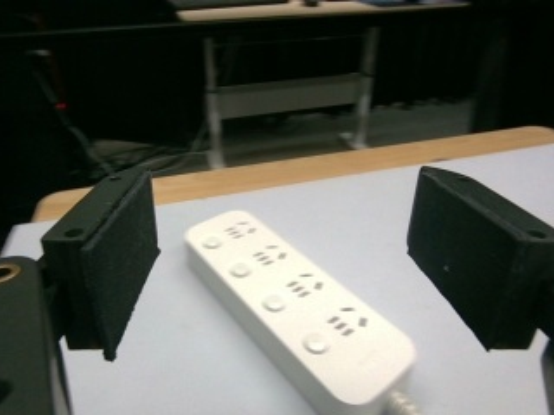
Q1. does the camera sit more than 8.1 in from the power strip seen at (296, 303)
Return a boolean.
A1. true

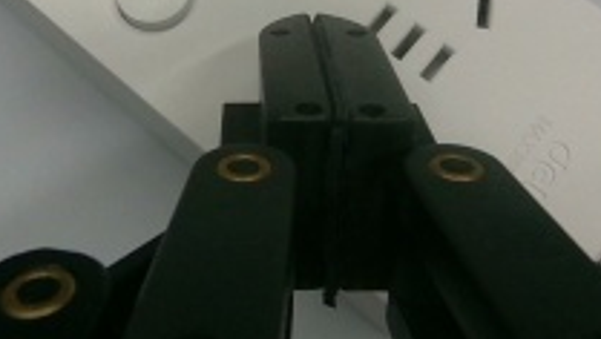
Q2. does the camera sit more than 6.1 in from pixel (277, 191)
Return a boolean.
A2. false

